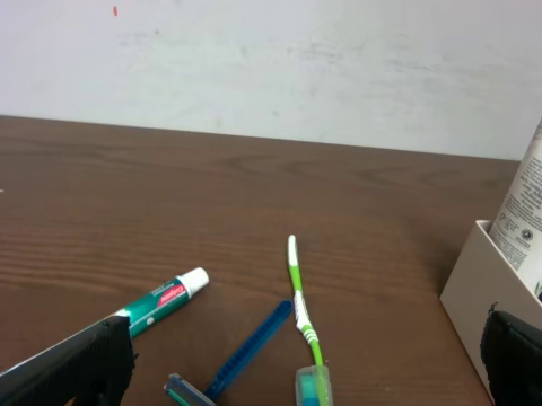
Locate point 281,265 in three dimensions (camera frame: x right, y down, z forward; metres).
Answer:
(0.011, 0.062, 0.363)

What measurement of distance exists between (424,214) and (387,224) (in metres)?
0.062

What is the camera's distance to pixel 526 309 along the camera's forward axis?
0.727ft

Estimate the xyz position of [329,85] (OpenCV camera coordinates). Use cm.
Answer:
(9.2, -18.4, 56.8)

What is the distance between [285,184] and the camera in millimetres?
495

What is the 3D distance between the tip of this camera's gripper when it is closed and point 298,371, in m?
0.184

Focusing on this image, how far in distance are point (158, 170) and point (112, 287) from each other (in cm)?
20.9

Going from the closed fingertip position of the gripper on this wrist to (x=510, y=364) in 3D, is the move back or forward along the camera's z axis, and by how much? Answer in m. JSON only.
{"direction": "back", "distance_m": 0.021}

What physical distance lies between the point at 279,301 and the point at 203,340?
7.3cm

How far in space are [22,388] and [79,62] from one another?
598 mm

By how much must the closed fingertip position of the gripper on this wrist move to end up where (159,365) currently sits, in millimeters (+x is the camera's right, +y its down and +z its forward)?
(-86, 83, 172)

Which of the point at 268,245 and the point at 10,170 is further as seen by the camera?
the point at 10,170

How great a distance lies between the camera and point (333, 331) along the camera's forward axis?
0.301 m

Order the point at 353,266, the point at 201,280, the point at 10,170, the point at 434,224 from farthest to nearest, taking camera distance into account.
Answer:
the point at 10,170 → the point at 434,224 → the point at 353,266 → the point at 201,280

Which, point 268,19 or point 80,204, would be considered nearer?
point 80,204

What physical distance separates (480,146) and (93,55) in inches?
25.34

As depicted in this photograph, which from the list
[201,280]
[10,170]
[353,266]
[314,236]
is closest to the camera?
[201,280]

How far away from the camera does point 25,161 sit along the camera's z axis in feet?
1.619

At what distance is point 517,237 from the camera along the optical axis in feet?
0.805

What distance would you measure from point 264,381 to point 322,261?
143 mm

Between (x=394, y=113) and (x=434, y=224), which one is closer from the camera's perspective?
(x=434, y=224)

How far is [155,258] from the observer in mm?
360

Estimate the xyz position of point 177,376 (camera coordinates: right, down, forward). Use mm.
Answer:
(-60, 113, 244)

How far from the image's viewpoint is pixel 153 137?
587mm

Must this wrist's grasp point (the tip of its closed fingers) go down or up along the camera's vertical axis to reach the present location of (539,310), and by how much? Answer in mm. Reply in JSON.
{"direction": "down", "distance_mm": 33}

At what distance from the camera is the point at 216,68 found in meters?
0.558

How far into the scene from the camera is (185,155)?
0.545 m
